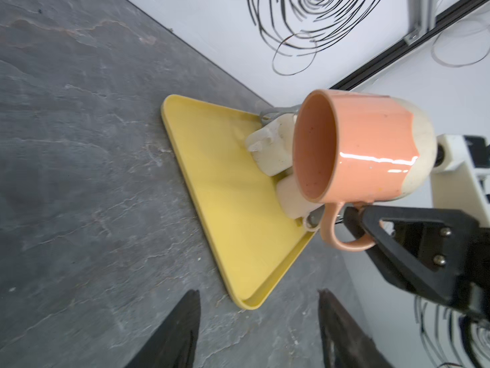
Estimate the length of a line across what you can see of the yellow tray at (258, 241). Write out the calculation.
Actual span: about 27.2 cm
Opposite edges: (208, 103), (278, 282)
Span in pixels = sqrt((278 - 208)^2 + (282 - 103)^2) = 192 px
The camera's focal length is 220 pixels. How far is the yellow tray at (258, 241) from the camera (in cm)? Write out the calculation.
Depth = focal length * actual span / span in pixels = 220 * 27.2 / 192 = 31.2 cm
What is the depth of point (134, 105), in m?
0.25
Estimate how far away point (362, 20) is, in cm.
53.1
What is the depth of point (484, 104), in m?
0.53
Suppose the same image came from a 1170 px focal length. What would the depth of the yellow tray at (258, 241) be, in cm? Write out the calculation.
Depth = focal length * actual span / span in pixels = 1170 * 27.2 / 192 = 165.8 cm
